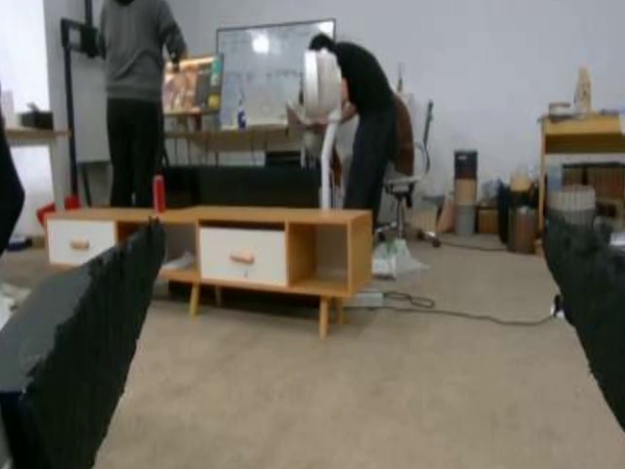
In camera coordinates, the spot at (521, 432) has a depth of 1.26 meters.
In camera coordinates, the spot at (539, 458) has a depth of 1.16 meters.
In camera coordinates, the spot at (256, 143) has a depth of 3.44 meters.
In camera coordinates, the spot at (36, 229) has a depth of 3.70 meters.
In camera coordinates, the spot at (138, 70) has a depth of 2.91 meters.
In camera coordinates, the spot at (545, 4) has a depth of 3.88 meters.
